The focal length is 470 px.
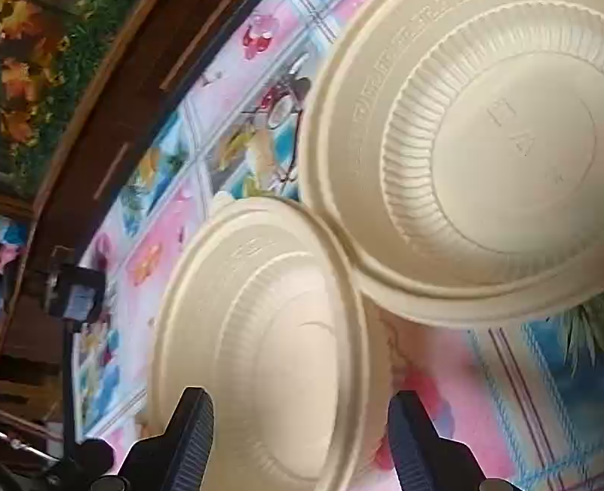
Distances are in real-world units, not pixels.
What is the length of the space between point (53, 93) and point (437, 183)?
3.748 feet

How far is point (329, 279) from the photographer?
0.138m

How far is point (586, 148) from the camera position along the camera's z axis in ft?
0.446

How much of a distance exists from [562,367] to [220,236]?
0.146 m

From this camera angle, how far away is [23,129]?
1077mm

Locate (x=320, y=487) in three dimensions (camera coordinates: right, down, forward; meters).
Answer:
(0.005, 0.068, 0.119)

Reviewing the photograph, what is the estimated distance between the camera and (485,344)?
14.5 cm

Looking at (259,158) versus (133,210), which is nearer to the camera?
(259,158)

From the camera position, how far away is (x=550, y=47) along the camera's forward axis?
0.495 ft

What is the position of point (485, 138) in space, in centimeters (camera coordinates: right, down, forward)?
(7.1, -4.3, 16.7)

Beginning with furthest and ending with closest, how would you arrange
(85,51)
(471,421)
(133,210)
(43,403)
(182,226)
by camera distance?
1. (43,403)
2. (85,51)
3. (133,210)
4. (182,226)
5. (471,421)

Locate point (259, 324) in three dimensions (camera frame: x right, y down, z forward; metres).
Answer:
(-0.021, 0.039, 0.226)

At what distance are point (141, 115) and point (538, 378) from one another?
3.777ft

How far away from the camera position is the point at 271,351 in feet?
0.734

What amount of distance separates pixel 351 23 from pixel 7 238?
1376 mm

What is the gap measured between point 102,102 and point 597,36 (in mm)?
1123

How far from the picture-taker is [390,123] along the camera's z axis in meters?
0.184

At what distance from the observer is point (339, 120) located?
175 mm

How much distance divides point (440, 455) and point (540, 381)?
0.062 metres

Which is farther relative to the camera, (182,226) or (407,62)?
(182,226)

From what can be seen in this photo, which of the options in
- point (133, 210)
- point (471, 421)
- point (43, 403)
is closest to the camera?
point (471, 421)

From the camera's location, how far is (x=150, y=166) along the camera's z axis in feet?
1.398

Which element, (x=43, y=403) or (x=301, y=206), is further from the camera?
(x=43, y=403)
